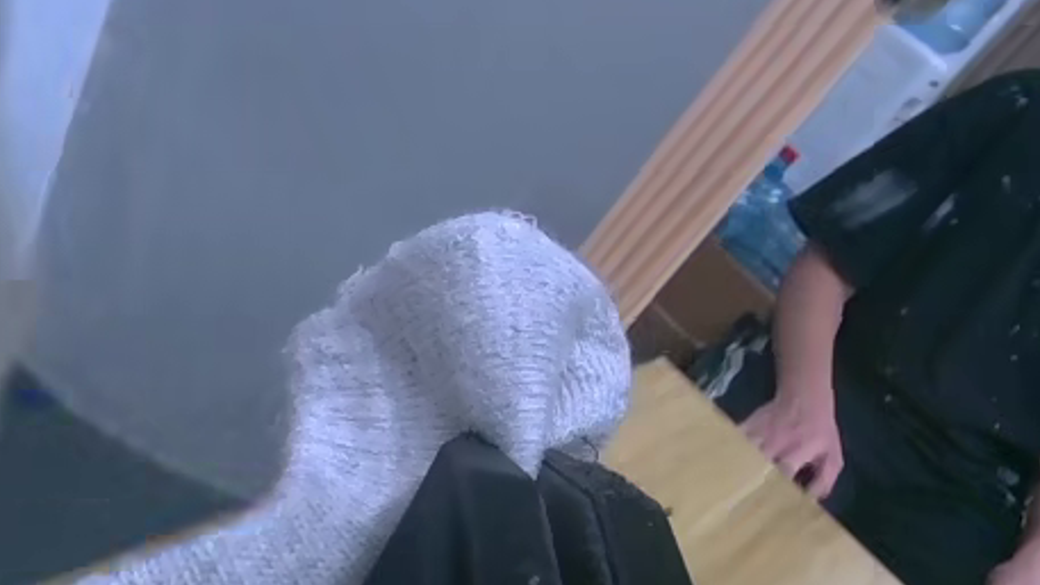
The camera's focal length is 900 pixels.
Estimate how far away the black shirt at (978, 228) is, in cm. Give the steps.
Actual size ~ 39.7 cm
Edge pixels: (978, 87), (978, 465)
Size in pixels = 465 - 87 = 378 px
Depth = focal length * actual size / size in pixels = 900 * 39.7 / 378 = 94.5 cm
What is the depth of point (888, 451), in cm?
99.2
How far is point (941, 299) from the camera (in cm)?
92.4
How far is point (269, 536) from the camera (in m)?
0.10
